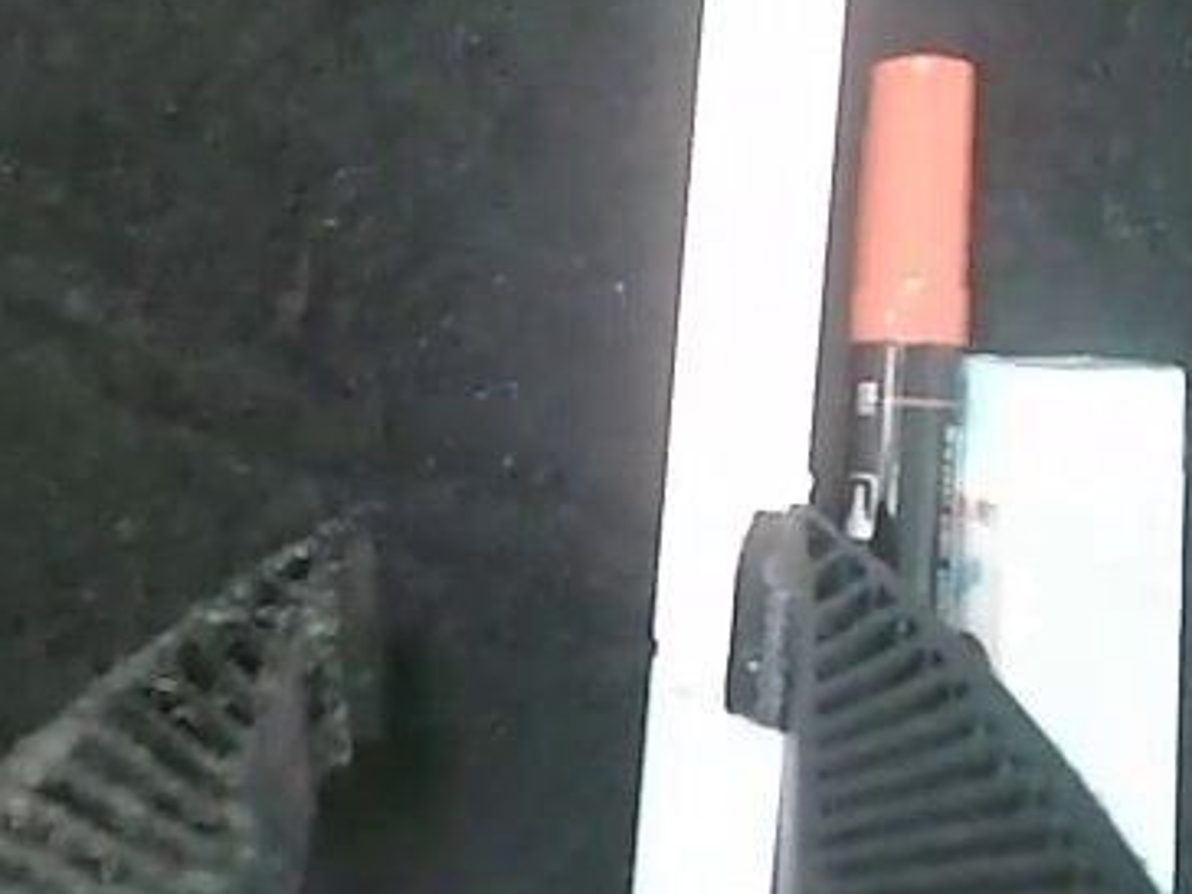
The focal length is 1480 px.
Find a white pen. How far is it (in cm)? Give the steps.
Location: (754, 204)
Endpoints: (667, 460), (810, 471)
Apparent size = sqrt((810 - 667)**2 + (471 - 460)**2) = 143 px
Physical size ~ 1.3 cm
Depth = focal length * physical size / apparent size = 1480 * 1.3 / 143 = 13.5 cm
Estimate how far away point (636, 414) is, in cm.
13.9
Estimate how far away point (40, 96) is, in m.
0.133
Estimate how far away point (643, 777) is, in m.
0.140
